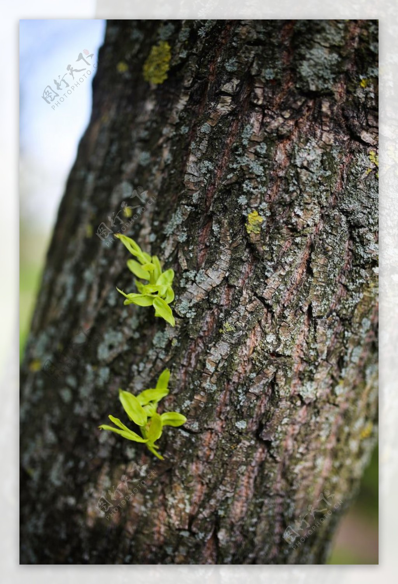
Which is the bigger of the two objects in reality, the young green leaf at (124, 433) or the green sprout at (154, 279)? Answer: the green sprout
How far away does the young green leaf at (124, 433) sit from the point where this was shot? Round it. Answer: 27 centimeters
Quick one: depth of the green sprout at (154, 279)? Round it. Answer: 28 centimeters
open gripper how much for the green sprout at (154, 279)? Round it. Answer: 3 centimeters
